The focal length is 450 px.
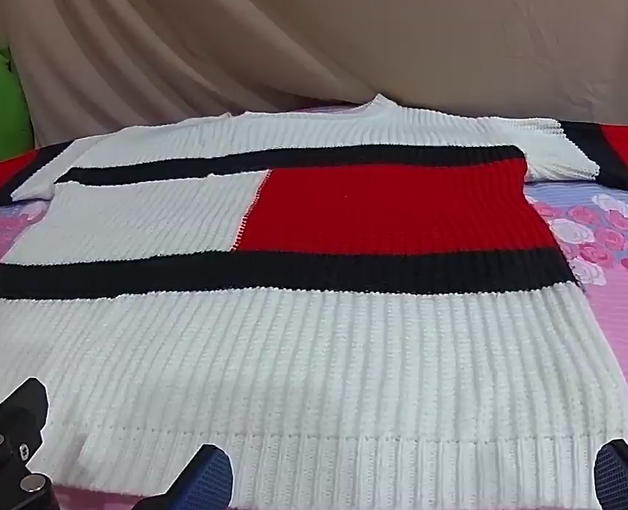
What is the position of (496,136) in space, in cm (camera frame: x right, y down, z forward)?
(19.1, -13.4, 45.0)

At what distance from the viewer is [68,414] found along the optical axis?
0.695 feet

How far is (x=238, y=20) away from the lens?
51.8 cm

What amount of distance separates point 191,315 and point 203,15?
1.436 feet

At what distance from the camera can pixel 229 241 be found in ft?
1.08

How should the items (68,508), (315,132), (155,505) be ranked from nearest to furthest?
(155,505) < (68,508) < (315,132)

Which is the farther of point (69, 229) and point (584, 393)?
point (69, 229)

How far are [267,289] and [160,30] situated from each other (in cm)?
46.4

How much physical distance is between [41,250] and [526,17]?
1.827 ft

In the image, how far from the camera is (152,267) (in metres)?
0.31

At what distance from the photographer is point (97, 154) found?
529 millimetres

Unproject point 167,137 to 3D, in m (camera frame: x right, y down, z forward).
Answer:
(-0.186, -0.147, 0.531)

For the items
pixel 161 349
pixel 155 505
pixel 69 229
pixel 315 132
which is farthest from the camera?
pixel 315 132

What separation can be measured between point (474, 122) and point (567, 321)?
33.9cm

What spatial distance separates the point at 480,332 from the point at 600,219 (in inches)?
7.63

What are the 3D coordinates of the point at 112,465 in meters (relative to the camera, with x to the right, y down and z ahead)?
(-0.103, 0.094, 0.186)

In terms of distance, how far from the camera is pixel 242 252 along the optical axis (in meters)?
0.31

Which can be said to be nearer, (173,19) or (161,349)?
(161,349)

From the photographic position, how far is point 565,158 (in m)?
0.40

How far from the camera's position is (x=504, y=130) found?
1.524 ft

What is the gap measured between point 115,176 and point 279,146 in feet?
0.61

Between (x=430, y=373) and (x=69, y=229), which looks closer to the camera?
(x=430, y=373)

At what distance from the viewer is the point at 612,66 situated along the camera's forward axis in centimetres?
43.7
